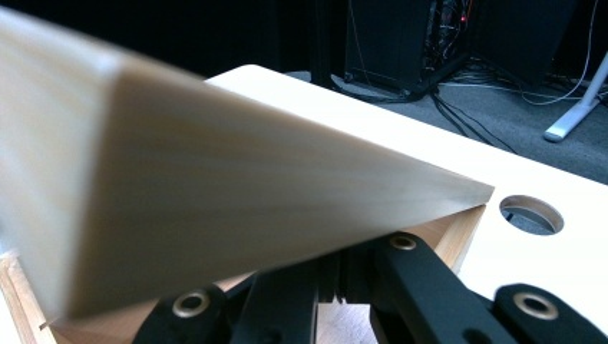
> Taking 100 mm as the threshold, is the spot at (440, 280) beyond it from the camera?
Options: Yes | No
No
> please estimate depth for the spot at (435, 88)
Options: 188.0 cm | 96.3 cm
188.0 cm
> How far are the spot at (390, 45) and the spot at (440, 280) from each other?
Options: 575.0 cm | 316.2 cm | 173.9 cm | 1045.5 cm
173.9 cm
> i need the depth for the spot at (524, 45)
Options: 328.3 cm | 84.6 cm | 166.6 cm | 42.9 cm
166.6 cm
